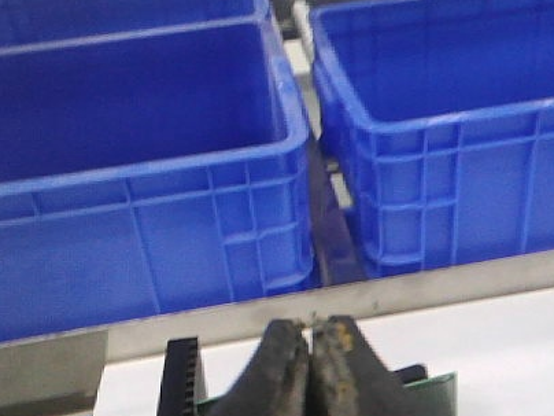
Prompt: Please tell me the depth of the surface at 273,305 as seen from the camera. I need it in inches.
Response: 23.4

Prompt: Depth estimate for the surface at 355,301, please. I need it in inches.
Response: 23.7

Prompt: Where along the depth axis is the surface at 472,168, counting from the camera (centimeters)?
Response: 55.4

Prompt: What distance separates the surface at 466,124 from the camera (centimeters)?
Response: 52.7

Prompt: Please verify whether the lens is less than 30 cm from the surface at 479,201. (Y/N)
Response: N

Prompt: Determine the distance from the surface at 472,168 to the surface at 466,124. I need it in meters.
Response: 0.044

